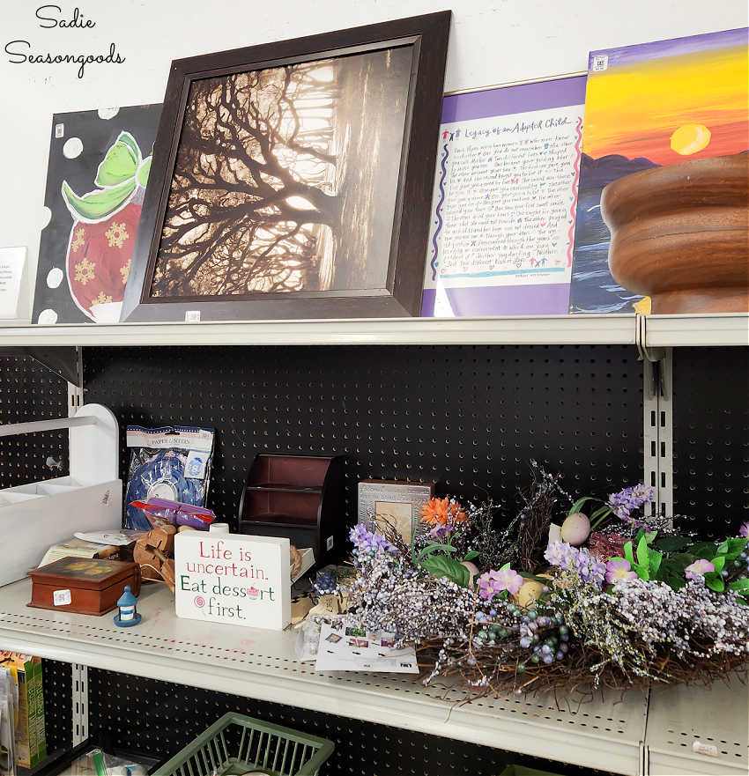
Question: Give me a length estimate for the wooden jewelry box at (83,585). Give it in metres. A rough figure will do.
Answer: approximately 0.2 m

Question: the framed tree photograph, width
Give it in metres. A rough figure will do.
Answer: approximately 0.6 m

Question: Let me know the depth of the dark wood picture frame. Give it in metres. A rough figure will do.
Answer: approximately 1.8 m

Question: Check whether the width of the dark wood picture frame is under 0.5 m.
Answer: no

